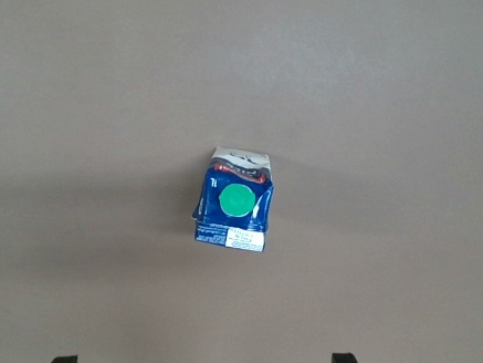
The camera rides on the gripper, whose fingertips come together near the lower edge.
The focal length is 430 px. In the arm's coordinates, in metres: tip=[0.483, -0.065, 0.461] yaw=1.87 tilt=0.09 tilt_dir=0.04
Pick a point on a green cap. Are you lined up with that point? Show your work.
Green cap: at (237, 198)
Spot straight below the gripper: (225, 212)
Gap right in the image: about 0.011 m
Gap up in the image: about 0.013 m
Image right, in the arm's axes = (cos(yaw), sin(yaw)) = (cos(1.87), sin(1.87)) = (-0.295, 0.956)
Image up, in the arm's axes = (-sin(yaw), cos(yaw)) = (-0.956, -0.295)
Move = gap right * image right + gap up * image up = 0.011 * (-0.295, 0.956) + 0.013 * (-0.956, -0.295) = (-0.016, 0.007) m
Goal = tip + move = (0.483, -0.065) + (-0.016, 0.007) = (0.467, -0.058) m
Length of the move = sqrt((-0.016)^2 + 0.007^2) = 0.017 m
Lined up (within 0.02 m)? 0.017 < 0.02, so yes
